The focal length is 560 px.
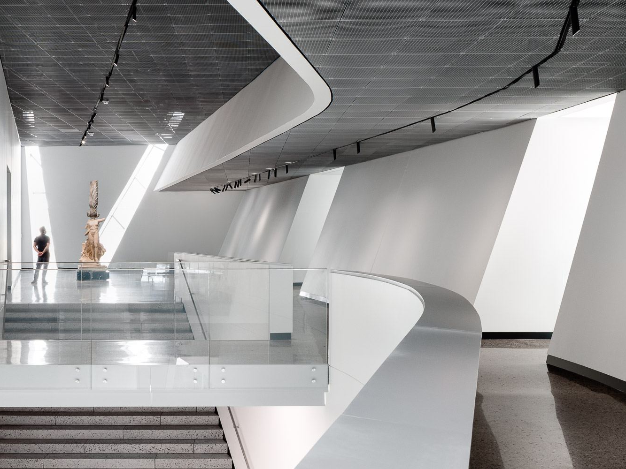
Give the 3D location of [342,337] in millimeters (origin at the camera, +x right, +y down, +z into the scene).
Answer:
(323, 1145, 6274)

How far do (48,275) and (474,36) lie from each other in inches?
236

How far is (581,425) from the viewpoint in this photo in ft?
12.4

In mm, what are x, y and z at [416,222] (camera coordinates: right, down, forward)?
(1836, -213, 10040)

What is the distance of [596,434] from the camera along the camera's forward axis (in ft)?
11.7

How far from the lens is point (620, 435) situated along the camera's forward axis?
3554 mm

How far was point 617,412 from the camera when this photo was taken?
4.24 m

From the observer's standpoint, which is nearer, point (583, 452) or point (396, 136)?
point (583, 452)

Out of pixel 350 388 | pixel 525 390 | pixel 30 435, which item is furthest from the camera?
pixel 30 435

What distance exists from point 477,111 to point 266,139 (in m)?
3.20

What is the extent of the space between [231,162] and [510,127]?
19.9 ft

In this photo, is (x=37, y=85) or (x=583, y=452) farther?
(x=37, y=85)

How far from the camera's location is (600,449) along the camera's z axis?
325cm

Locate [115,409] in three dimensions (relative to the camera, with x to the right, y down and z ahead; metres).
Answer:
(-4.00, 3.55, 11.45)

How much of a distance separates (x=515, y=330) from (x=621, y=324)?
262 centimetres

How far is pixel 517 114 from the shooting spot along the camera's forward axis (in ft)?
24.1

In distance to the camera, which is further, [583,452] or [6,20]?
[6,20]

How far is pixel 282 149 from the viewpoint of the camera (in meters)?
10.4

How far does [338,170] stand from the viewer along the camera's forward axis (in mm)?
14922

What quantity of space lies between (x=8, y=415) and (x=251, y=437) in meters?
5.38

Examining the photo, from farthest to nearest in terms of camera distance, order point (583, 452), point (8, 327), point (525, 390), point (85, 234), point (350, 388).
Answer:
1. point (85, 234)
2. point (8, 327)
3. point (350, 388)
4. point (525, 390)
5. point (583, 452)

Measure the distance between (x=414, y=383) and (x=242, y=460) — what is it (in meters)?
9.11

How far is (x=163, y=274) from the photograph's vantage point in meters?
8.00
